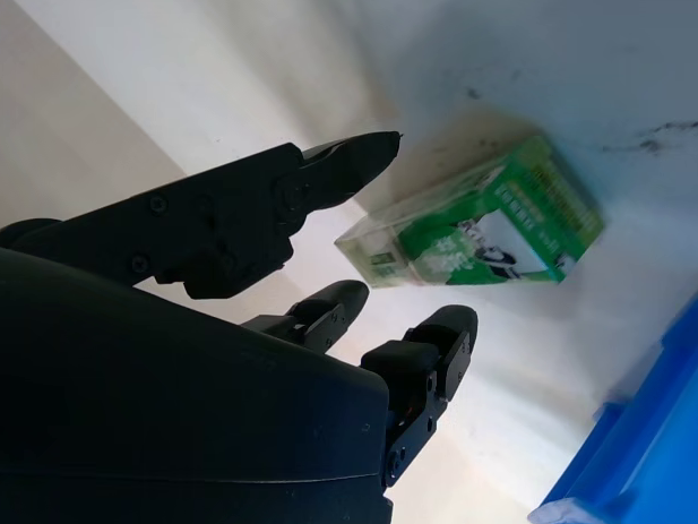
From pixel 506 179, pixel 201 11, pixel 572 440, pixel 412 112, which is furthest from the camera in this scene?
pixel 572 440

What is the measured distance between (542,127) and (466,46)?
0.100ft

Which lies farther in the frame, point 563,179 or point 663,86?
point 563,179

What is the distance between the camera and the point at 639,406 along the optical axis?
0.12 meters

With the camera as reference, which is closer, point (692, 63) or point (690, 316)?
point (692, 63)

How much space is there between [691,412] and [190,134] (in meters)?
0.41

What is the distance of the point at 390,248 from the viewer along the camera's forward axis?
18.3cm

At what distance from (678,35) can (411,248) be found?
104mm

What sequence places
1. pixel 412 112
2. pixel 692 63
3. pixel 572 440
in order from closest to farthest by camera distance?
pixel 692 63 < pixel 412 112 < pixel 572 440

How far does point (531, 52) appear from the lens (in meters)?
0.11

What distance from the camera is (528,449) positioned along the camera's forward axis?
0.42 meters

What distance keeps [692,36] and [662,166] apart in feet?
0.10

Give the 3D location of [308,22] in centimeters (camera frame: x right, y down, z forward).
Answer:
(-1.5, -8.8, 16.3)

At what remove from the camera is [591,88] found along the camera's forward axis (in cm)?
10.3

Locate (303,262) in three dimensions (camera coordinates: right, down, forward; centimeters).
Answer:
(-4.8, 0.0, 47.8)

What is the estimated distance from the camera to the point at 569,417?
0.27m

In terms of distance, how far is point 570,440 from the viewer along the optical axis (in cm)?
31.0

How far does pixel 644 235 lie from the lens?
12.4cm

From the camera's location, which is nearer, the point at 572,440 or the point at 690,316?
the point at 690,316

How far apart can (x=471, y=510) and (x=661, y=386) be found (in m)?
1.03

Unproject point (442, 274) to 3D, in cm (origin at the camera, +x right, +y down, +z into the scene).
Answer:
(3.5, 0.5, 16.5)

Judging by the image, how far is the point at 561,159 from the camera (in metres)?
0.12
